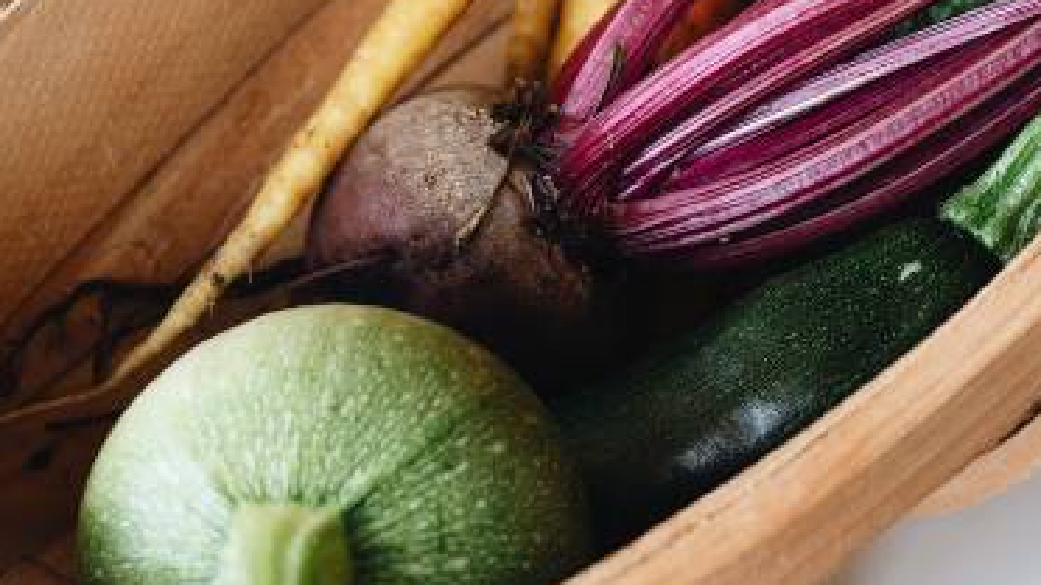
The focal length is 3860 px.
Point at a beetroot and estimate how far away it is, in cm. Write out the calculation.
Pixel: (460, 239)
Edges: (353, 144), (600, 365)
Apparent span = sqrt((600 - 353)**2 + (365 - 144)**2) = 331 px
True span ~ 7.2 cm
Depth = focal length * true span / apparent span = 3860 * 7.2 / 331 = 84.0 cm
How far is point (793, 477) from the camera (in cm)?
72.0
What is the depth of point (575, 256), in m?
0.84
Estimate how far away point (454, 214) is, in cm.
83.3
